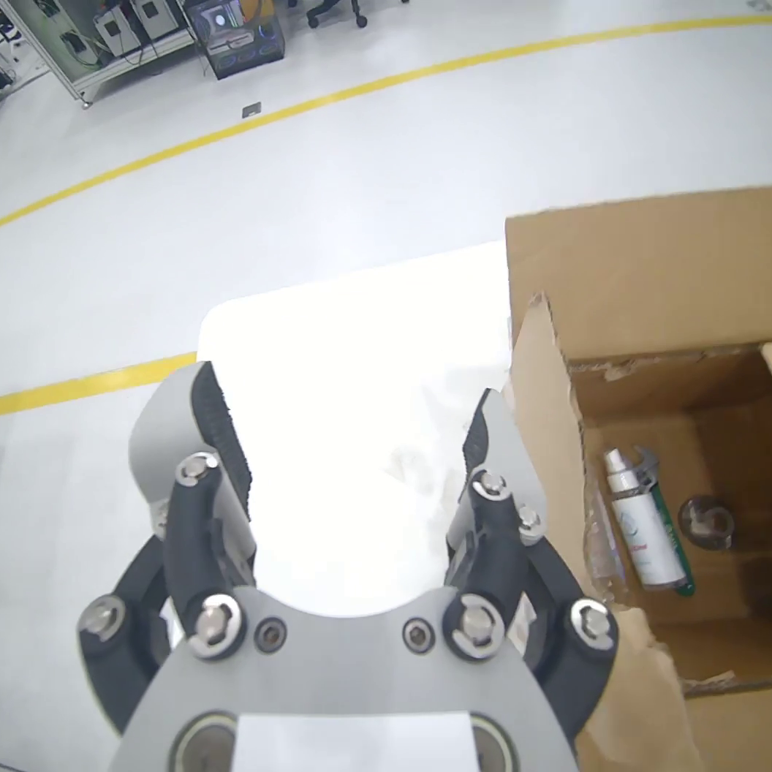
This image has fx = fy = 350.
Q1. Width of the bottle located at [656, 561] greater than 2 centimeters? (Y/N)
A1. Y

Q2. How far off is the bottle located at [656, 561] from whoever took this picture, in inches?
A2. approximately 12.5 inches

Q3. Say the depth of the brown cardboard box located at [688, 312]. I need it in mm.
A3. approximately 252 millimeters

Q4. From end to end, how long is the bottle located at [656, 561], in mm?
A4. approximately 139 millimeters

